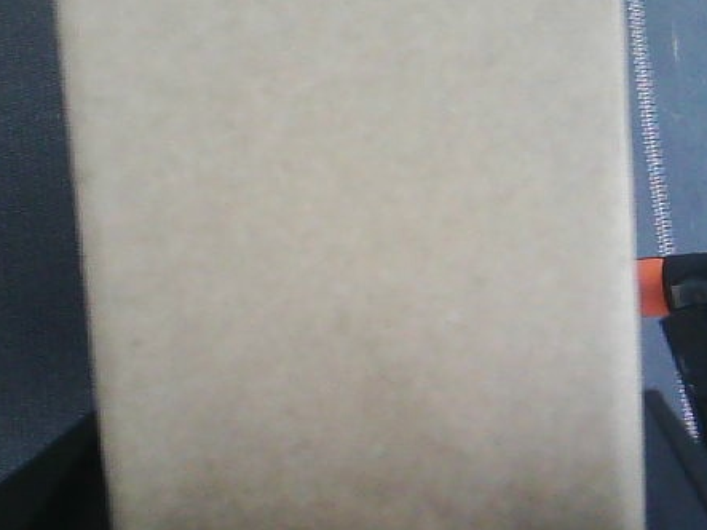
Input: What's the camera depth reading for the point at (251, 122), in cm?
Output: 6.8 cm
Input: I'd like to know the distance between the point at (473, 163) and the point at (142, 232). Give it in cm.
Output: 3.0 cm
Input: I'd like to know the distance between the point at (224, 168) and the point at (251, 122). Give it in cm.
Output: 0.5 cm
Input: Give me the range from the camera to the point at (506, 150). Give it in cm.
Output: 6.7 cm
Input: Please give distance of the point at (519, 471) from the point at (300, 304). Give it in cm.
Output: 2.4 cm
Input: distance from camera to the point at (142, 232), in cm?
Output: 7.0 cm
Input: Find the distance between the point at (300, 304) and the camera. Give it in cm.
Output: 7.0 cm
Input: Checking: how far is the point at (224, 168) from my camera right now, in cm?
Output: 6.9 cm
